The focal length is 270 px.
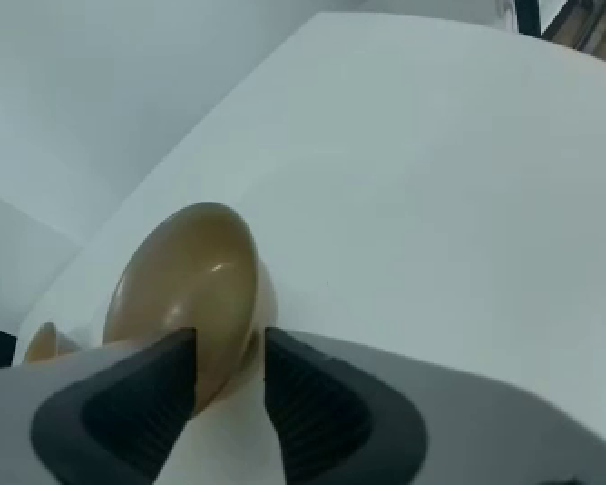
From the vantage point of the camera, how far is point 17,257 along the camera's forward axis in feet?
1.01

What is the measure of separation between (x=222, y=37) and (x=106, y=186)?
0.39 m

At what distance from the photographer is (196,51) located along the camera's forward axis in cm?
38.9

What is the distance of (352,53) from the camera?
0.22 metres

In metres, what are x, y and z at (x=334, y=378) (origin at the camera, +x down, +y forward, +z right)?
(0.038, 0.077, 0.010)

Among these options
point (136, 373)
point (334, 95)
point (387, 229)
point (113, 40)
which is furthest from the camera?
point (113, 40)

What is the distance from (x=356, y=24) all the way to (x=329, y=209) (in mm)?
216

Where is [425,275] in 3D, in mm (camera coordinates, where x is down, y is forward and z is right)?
(15, 123, 54)

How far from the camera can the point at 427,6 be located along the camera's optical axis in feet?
1.71

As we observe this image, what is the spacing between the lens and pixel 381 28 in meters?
0.21

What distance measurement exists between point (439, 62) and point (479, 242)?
129 mm

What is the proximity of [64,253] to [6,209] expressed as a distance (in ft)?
0.40

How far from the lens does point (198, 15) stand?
13.64 inches

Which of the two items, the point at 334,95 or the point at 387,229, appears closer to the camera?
the point at 387,229

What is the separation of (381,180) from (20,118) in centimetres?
59.6

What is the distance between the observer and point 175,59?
37.9cm

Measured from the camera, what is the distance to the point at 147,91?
39.3 cm

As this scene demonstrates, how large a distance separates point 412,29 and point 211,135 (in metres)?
0.23

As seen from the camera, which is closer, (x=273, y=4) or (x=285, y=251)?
(x=285, y=251)

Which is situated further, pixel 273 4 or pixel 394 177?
pixel 273 4

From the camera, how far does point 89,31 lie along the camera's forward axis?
0.895ft

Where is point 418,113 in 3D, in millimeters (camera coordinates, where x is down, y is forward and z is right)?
(-75, 158, 74)

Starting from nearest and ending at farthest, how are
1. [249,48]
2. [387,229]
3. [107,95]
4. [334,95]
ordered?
[387,229] → [334,95] → [107,95] → [249,48]
